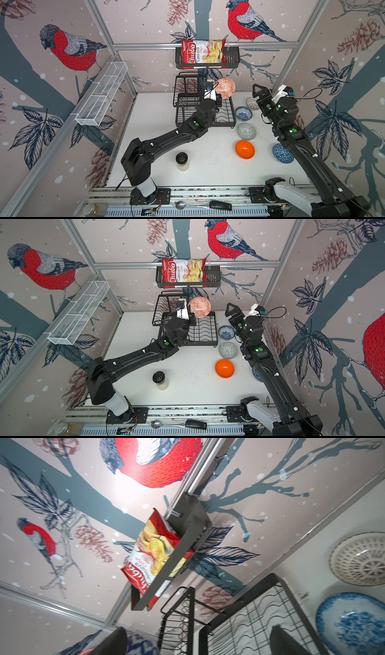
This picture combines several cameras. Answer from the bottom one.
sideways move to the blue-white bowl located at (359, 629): right: 32.2 centimetres
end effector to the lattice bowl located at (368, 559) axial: 21.0 centimetres
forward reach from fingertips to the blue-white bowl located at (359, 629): 12.6 centimetres
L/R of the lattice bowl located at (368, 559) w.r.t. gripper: right
